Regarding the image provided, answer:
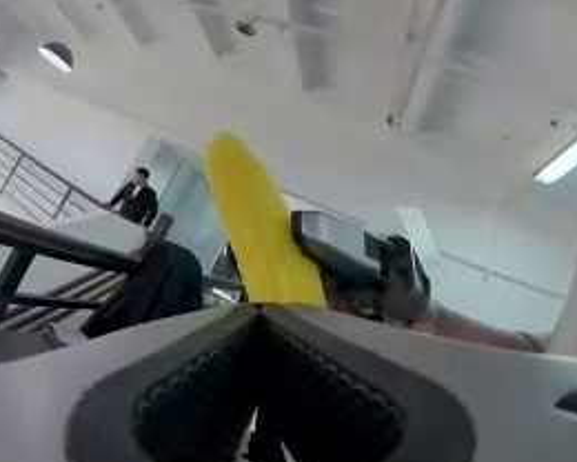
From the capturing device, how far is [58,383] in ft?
0.22

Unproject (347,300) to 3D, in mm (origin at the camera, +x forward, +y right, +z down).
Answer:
(288, 49, 59)

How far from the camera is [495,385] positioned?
2.84 inches

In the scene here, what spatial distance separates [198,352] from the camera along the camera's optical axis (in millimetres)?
89

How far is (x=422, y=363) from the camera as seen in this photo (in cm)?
8.2

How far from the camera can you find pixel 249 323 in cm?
10.8

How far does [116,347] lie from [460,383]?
0.09m

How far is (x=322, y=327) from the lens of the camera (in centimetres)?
10.3

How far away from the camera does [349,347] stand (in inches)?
3.62

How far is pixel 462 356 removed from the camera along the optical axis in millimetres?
84

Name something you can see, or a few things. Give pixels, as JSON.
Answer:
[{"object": "corn cob", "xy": [254, 223]}]

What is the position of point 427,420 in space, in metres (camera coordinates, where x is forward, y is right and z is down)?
(0.067, 0.028, 0.040)
